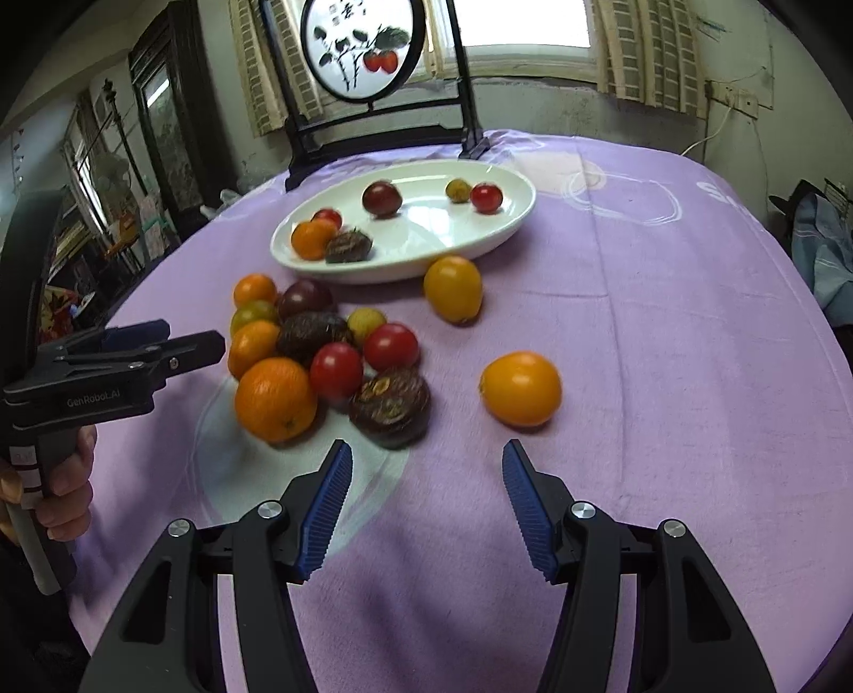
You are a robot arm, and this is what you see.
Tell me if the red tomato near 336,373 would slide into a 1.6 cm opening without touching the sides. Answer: no
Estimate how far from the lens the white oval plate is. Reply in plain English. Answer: Close to 29 cm.
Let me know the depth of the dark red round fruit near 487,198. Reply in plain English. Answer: 28 cm or so.
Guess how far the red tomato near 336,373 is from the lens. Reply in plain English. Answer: About 16 cm.
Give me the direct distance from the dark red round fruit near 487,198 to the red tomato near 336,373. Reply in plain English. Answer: Looks like 22 cm.
